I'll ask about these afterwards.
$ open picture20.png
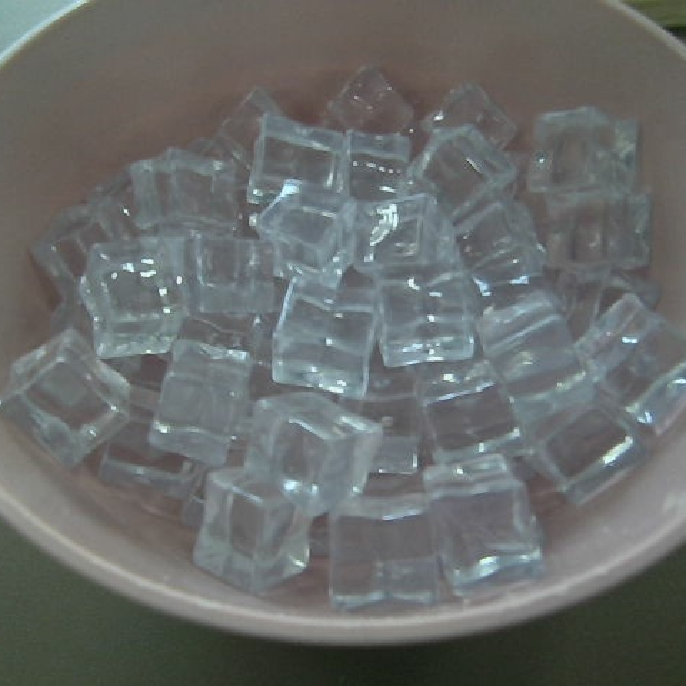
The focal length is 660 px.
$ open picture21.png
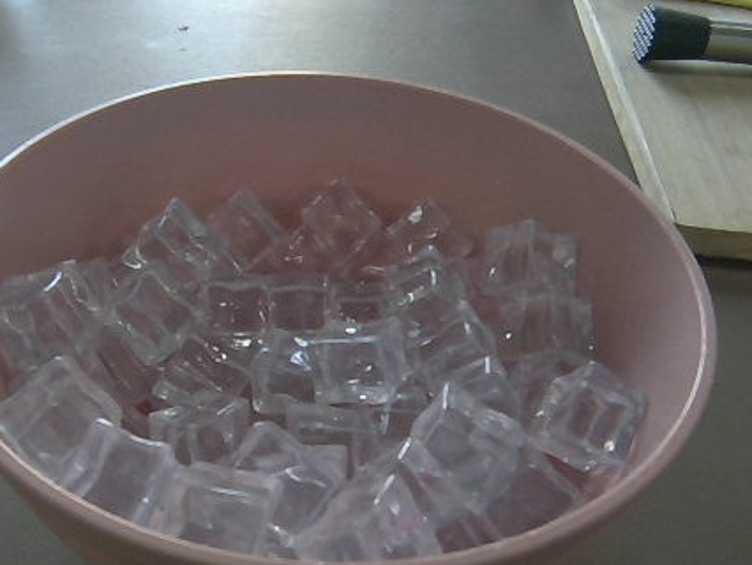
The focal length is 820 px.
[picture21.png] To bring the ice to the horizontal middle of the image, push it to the left.
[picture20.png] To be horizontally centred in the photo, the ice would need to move right.
